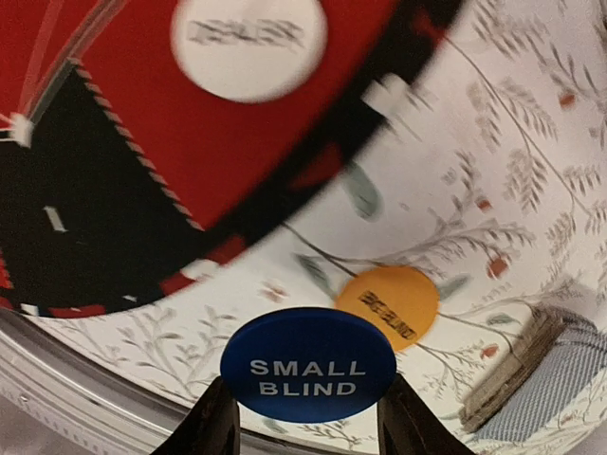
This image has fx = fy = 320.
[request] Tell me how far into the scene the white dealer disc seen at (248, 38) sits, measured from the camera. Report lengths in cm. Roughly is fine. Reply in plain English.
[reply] In this image, the depth of the white dealer disc seen at (248, 38) is roughly 9 cm.
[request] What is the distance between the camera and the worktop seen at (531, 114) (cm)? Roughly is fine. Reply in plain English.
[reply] Along the camera's viewing axis, the worktop seen at (531, 114) is 10 cm out.
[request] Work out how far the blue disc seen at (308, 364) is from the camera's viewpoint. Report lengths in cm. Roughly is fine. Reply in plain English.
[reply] Measured from the camera, the blue disc seen at (308, 364) is 8 cm away.
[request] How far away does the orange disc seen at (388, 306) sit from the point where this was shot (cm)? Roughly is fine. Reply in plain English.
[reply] The distance from the camera to the orange disc seen at (388, 306) is 13 cm.
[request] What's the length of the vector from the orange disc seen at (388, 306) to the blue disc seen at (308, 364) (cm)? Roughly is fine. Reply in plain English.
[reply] The vector from the orange disc seen at (388, 306) to the blue disc seen at (308, 364) has a length of 6 cm.
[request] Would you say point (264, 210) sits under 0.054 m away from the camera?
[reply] no
